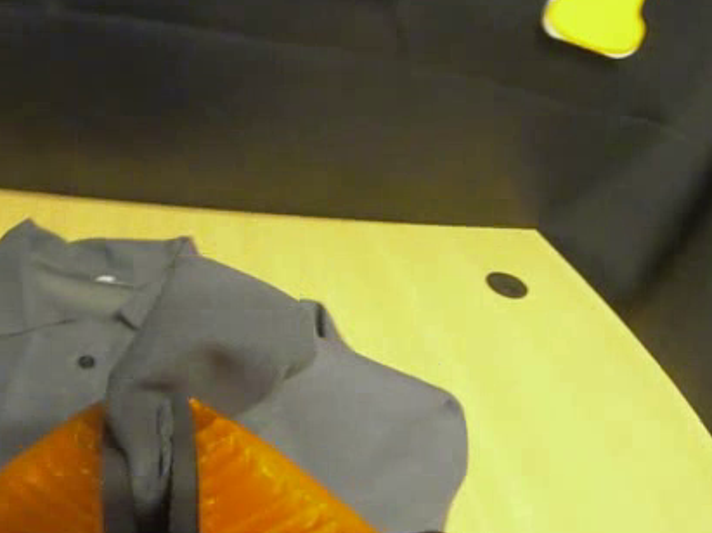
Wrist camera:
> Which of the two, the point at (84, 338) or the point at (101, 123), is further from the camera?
the point at (101, 123)
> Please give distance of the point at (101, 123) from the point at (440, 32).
34.5 centimeters
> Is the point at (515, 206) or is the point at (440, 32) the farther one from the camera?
the point at (515, 206)
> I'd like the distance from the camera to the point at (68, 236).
48.2 centimeters
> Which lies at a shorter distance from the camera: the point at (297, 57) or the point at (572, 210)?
the point at (297, 57)
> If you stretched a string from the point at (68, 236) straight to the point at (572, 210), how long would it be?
66.2 centimeters
